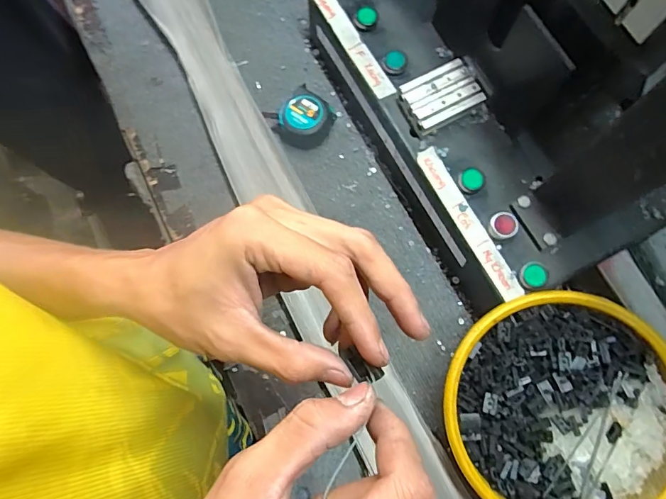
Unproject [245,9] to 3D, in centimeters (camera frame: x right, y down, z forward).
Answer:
(-12.8, -35.2, 65.6)

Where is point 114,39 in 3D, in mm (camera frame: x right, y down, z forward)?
(-312, -301, 642)

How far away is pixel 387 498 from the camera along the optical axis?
15.0cm

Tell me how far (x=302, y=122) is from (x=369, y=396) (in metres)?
0.441

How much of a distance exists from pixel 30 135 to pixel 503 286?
38.17 inches

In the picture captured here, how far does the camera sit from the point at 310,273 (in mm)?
199

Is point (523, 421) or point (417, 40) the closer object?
point (523, 421)

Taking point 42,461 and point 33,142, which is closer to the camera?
point 42,461

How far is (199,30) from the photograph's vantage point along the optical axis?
23.80 inches

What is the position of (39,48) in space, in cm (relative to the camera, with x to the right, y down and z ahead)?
(-50.8, -34.8, 77.5)

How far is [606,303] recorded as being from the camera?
0.453 m

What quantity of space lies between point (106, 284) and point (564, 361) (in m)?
0.429

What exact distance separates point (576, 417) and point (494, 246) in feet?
0.618

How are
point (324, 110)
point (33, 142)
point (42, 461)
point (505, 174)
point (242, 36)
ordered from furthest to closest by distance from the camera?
1. point (33, 142)
2. point (242, 36)
3. point (324, 110)
4. point (505, 174)
5. point (42, 461)

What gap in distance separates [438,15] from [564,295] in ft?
1.170

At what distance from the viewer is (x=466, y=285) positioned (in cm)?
55.2

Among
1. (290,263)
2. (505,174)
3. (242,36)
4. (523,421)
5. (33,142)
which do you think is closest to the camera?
(290,263)

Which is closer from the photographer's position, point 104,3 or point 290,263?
point 290,263

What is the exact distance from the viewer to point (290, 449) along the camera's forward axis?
0.175 metres

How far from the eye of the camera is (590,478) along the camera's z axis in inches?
17.42

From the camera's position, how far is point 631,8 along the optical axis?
0.333m

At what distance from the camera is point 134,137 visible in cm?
60.5

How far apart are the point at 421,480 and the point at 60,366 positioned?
0.210 meters
